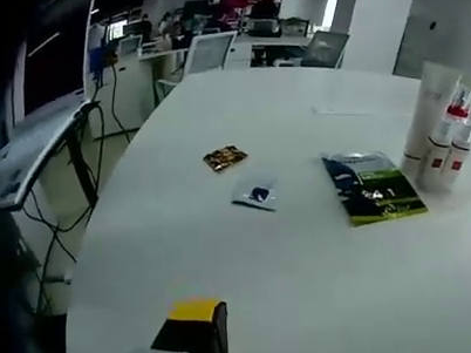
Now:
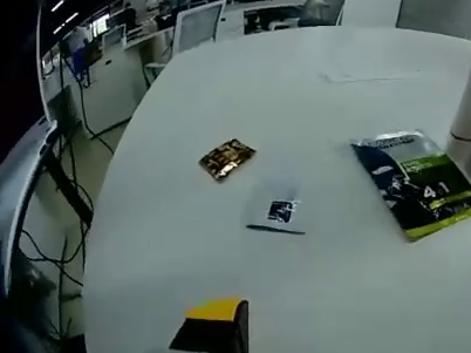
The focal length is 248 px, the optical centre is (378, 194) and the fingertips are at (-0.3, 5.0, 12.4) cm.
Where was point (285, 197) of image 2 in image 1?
[265, 186]
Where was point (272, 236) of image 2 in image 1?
[250, 211]
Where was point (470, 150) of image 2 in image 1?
[418, 166]
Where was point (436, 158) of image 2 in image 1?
[389, 172]
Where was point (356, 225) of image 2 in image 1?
[315, 212]
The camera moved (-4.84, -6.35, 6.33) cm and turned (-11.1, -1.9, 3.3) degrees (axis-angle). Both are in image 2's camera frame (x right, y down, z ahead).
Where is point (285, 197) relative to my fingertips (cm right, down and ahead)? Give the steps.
Match in image 1: (265, 186)
Lens distortion: small
Corrected for the turn = (265, 186) rotated by (11.1, 1.9, -3.3) degrees = (271, 144)
Disparity in y = 144 - 197 = -53 px
Pixels from centre = 144 - 194 = -50 px
Depth = (focal length · move down - pixels from centre · move ahead) / disparity = (248 · (-6.35) - (-50) · 6.33) / (-53) = (-1574.8 - (-316.5)) / (-53) = -1258.3 / (-53) = 23.7 cm
Right of the camera ≈ -9.3 cm
Down from the camera ≈ 0.4 cm
From the fingertips = (right, down, depth) - fingertips = (-9.3, 0.4, 23.7) - (-0.3, 5.0, 12.4) = (-9.0, -4.6, 11.3) cm
Between the fingers? no
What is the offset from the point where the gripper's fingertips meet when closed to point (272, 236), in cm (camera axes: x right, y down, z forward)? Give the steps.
Match in image 1: (250, 211)
Lens distortion: large, but it has little effect on this depth
Corrected for the turn = (250, 211) rotated by (11.1, 1.9, -3.3) degrees = (260, 170)
Disparity in y = 170 - 236 = -66 px
Pixels from centre = 170 - 194 = -24 px
Depth = (focal length · move down - pixels from centre · move ahead) / disparity = (248 · (-6.35) - (-24) · 6.33) / (-66) = (-1574.8 - (-151.92)) / (-66) = -1422.88 / (-66) = 21.6 cm
Right of the camera ≈ -10.0 cm
Down from the camera ≈ 4.0 cm
From the fingertips = (right, down, depth) - fingertips = (-10.0, 4.0, 21.6) - (-0.3, 5.0, 12.4) = (-9.7, -1.0, 9.2) cm
Between the fingers? no
